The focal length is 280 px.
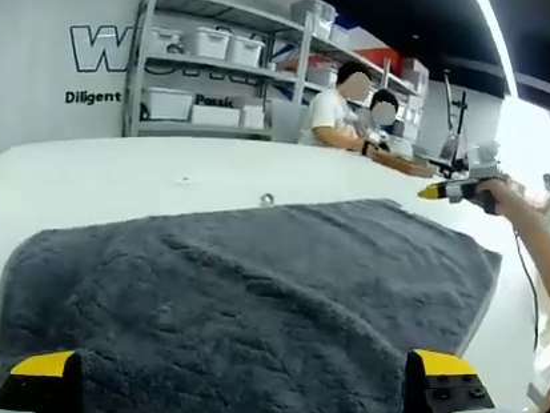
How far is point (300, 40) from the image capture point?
9.499 ft

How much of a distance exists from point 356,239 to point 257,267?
173 millimetres

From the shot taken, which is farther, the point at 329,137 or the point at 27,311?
the point at 329,137

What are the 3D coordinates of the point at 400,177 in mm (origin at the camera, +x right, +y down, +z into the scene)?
(532, -129, 1114)

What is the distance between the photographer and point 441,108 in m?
4.836

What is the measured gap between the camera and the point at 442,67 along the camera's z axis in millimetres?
4483

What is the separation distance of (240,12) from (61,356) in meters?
2.765

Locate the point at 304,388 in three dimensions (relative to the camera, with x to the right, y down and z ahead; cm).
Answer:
(2.1, 10.7, 14.3)

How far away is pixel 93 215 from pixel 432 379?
0.371 metres

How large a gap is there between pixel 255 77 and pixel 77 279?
311.3 centimetres

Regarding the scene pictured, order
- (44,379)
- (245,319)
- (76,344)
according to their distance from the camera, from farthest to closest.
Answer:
(245,319) > (76,344) > (44,379)

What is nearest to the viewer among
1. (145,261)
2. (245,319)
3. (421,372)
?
(421,372)

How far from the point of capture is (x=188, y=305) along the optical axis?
0.192m

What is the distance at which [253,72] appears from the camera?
7.578ft

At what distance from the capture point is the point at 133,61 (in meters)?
2.080

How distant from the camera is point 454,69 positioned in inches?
171.36

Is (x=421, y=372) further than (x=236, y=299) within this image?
No

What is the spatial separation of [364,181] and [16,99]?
8.680 feet

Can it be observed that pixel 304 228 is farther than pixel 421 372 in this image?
Yes

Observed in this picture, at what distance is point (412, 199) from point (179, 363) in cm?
76.8

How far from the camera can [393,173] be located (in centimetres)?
117.2

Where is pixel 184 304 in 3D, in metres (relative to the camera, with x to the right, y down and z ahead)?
(-0.066, 0.072, 0.192)

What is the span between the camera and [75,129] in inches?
79.25
